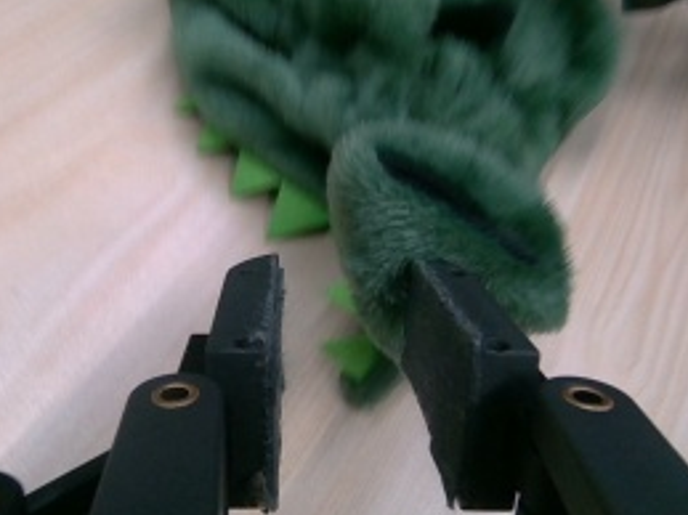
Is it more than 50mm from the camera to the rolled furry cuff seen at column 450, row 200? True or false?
true

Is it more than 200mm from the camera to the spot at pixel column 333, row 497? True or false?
false

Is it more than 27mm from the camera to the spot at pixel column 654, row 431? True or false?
true

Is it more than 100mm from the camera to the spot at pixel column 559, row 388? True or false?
false

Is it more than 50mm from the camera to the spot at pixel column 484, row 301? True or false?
true

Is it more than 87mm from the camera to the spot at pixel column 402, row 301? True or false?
true

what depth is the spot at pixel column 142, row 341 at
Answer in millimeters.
161mm

